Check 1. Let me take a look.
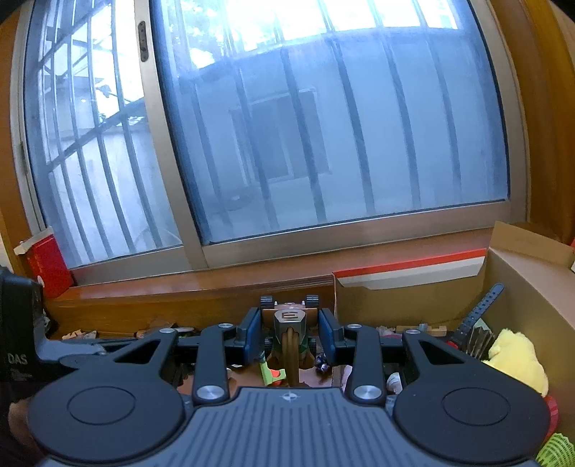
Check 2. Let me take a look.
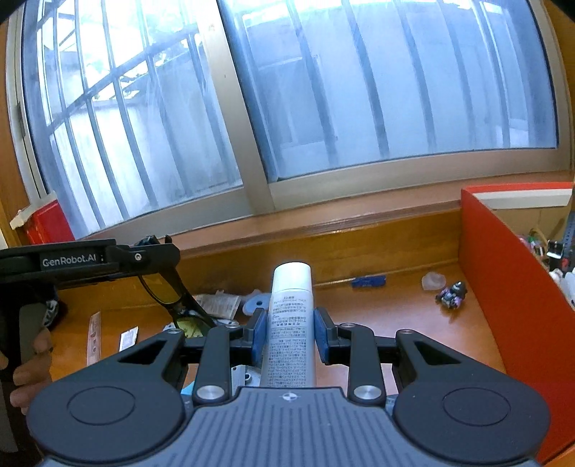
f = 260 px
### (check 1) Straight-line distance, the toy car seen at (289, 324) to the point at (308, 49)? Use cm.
49.1

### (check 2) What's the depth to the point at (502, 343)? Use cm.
19.7

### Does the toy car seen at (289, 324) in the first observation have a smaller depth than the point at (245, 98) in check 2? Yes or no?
Yes.

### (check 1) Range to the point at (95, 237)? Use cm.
75.1

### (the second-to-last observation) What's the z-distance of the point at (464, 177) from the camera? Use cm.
43.1

